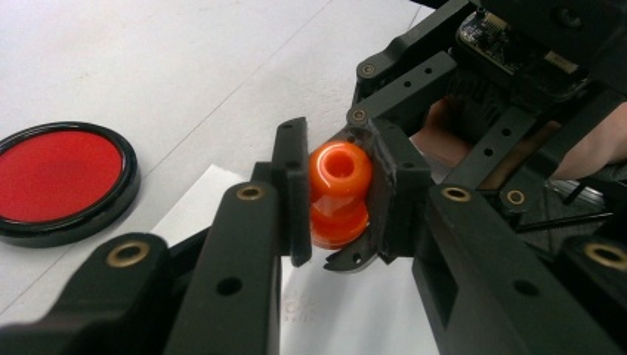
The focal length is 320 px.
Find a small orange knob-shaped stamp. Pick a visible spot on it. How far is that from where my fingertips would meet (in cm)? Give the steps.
Where the fingertips would meet: at (327, 163), depth ≈ 10.8 cm
Small orange knob-shaped stamp: at (340, 166), depth ≈ 10.3 cm
Forward = object depth − fingertip depth = 10.3 − 10.8 = -0.5 cm
Right of the fingertips ≈ 0.4 cm
Down from the fingertips ≈ 0.1 cm
Total distance = √(forward² + right² + down²) = √((-0.5)² + 0.4² + 0.1²) = 0.6 cm
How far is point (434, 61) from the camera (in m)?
0.129
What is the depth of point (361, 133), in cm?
13.0
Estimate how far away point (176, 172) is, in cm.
18.2
